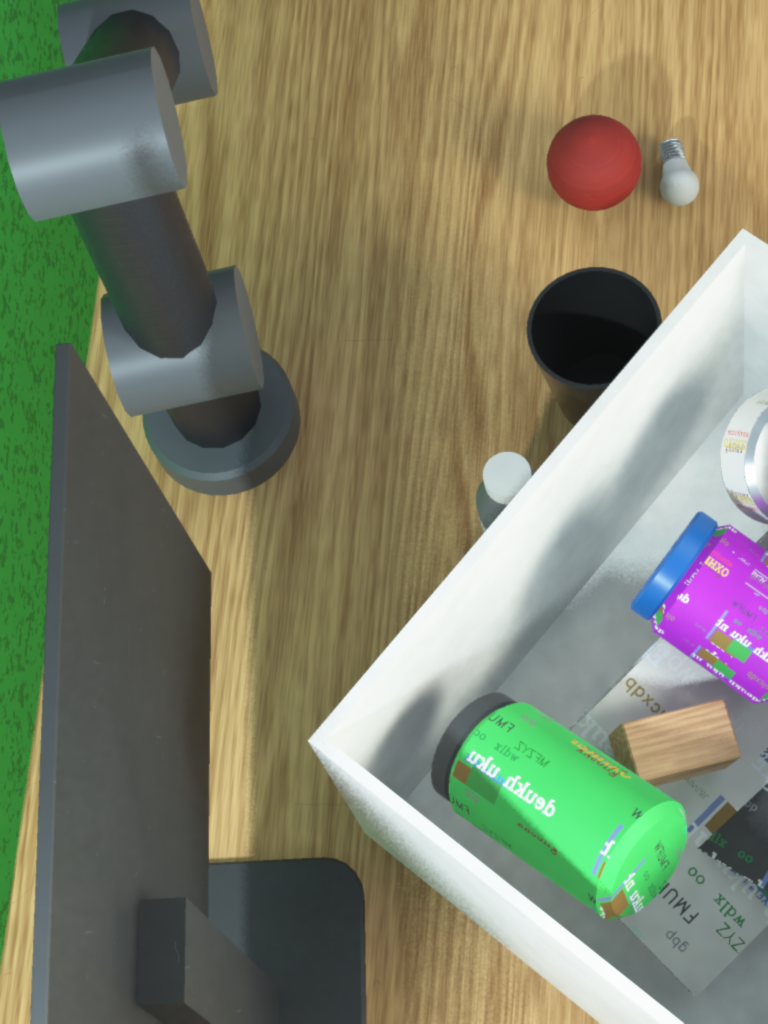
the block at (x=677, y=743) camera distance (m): 1.4
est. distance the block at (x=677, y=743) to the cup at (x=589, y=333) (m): 0.3
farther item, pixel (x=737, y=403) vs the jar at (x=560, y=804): pixel (x=737, y=403)
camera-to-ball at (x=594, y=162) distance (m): 1.6
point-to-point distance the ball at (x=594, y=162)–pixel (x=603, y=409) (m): 0.3
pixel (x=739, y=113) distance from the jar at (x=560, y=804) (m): 0.6
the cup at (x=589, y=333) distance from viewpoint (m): 1.6
